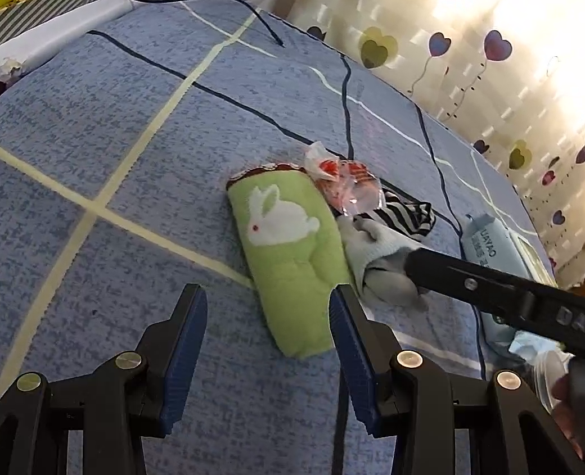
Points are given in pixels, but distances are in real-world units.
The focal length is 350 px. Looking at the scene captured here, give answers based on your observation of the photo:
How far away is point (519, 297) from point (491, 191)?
1.777 ft

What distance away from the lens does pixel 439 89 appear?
63.3cm

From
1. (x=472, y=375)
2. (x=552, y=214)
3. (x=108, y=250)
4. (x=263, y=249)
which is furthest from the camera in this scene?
(x=552, y=214)

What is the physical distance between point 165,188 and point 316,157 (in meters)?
0.099

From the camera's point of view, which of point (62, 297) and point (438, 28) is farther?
point (438, 28)

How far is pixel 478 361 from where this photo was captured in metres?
0.270

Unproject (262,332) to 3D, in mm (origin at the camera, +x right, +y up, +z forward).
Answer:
(-15, -51, 181)

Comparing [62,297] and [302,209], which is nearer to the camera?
[62,297]

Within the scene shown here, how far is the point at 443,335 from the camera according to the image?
26.2 cm

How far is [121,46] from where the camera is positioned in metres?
0.241

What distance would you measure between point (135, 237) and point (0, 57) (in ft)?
0.687

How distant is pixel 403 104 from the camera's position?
21.07 inches

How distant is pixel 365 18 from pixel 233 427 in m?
0.605

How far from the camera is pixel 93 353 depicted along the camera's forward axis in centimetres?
12.8

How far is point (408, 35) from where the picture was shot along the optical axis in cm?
50.0

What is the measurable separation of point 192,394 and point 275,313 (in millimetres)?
59

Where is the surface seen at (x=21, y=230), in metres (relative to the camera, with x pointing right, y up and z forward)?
(-0.134, 0.000, 0.133)

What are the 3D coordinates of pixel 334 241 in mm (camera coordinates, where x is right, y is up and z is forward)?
(24, -2, 198)

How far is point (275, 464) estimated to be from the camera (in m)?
0.143

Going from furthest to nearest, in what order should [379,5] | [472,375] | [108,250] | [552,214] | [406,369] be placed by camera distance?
1. [552,214]
2. [379,5]
3. [472,375]
4. [108,250]
5. [406,369]

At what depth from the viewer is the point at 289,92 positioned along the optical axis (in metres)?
0.344

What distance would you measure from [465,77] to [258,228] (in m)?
0.658

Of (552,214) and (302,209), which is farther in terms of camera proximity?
(552,214)
